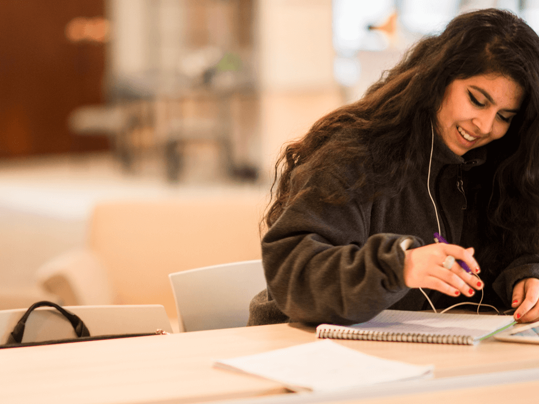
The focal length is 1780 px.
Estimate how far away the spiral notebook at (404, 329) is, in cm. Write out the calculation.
Endpoints: (320, 324), (497, 332)
True size ≈ 31.0 cm
Size in the image = √((497 - 320)² + (332 - 324)²) = 177 px
Distance from the camera = focal length · true size / size in the image = 1780 · 31.0 / 177 = 311.8 cm
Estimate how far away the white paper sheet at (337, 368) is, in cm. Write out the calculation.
Endpoints: (213, 364), (426, 365)
True size ≈ 34.6 cm
Size in the image = √((426 - 213)² + (365 - 364)²) = 213 px
Distance from the camera = focal length · true size / size in the image = 1780 · 34.6 / 213 = 289.1 cm
